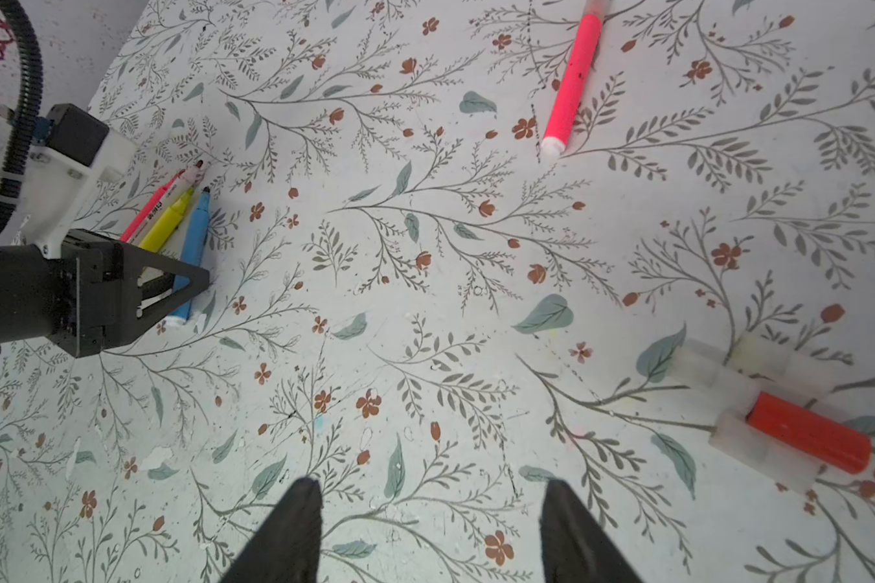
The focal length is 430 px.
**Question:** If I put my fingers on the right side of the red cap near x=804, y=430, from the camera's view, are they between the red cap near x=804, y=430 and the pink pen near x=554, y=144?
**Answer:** no

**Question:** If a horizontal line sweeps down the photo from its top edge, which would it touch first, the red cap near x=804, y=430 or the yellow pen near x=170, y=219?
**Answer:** the yellow pen

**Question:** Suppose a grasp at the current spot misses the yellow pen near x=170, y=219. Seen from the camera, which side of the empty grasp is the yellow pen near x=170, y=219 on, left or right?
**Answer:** left

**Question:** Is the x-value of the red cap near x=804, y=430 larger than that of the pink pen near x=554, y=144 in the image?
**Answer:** yes

